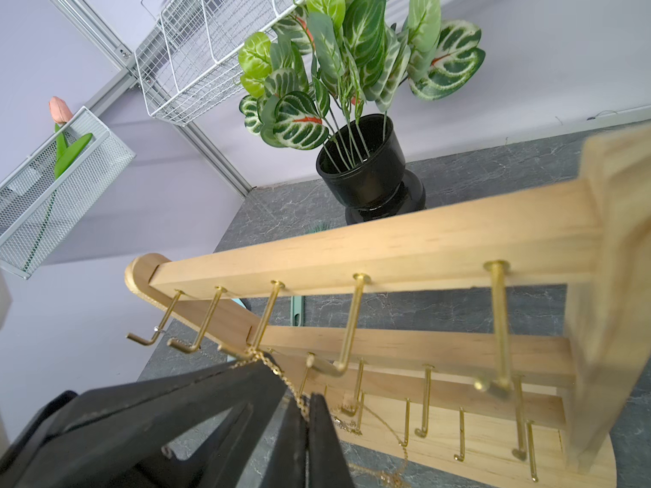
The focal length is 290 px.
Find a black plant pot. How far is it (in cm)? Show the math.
Position in the image: (377, 190)
Edge pixels: (332, 192), (403, 157)
Apparent size = √((403 − 332)² + (192 − 157)²) = 79 px
Actual size ≈ 8.1 cm
Distance from the camera = focal length × actual size / apparent size = 290 × 8.1 / 79 = 29.7 cm
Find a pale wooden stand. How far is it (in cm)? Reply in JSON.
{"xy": [611, 233], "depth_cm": 5.8}
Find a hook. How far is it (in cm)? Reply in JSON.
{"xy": [203, 329], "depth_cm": 13.8}
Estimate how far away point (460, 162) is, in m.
0.45
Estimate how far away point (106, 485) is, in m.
0.09
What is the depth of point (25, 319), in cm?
54.8
